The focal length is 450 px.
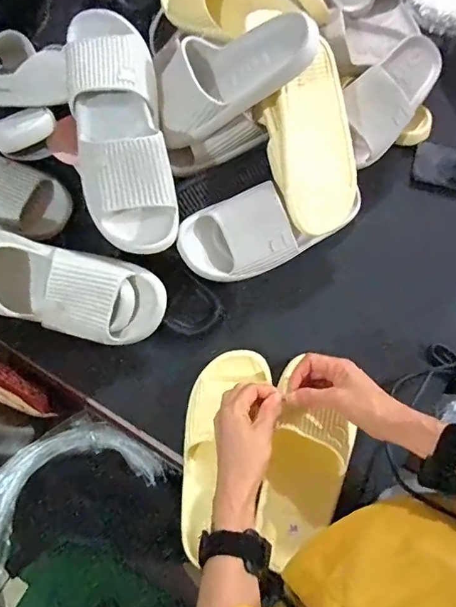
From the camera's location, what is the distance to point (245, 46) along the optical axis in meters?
0.54

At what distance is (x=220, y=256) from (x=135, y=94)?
23.2cm

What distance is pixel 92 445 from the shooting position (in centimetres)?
59.8

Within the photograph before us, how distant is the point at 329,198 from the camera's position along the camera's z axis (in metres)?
0.62

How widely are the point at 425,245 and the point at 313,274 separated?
0.20 meters

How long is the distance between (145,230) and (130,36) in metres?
0.26

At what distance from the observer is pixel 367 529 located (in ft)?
1.43

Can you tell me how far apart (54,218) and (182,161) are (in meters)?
0.22

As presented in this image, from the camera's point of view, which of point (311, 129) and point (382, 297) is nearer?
point (311, 129)

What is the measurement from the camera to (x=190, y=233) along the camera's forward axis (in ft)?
1.97

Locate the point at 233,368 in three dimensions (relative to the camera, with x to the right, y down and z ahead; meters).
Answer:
(0.007, 0.085, 0.582)

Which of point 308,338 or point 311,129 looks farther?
point 308,338

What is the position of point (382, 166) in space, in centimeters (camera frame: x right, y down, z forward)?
(24.3, -21.6, 71.1)

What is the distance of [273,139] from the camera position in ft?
1.96

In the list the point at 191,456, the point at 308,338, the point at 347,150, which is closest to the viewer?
the point at 191,456

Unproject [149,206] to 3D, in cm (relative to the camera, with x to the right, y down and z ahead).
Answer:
(-9.7, -12.0, 56.1)

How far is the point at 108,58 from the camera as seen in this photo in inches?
22.31

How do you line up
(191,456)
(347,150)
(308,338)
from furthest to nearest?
(308,338) → (347,150) → (191,456)

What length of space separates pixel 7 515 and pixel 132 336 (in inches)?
12.22

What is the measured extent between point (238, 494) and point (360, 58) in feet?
2.26

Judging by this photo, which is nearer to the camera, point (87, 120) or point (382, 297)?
point (87, 120)

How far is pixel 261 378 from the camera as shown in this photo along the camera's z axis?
58.3 cm

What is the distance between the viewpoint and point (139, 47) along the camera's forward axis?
0.59m
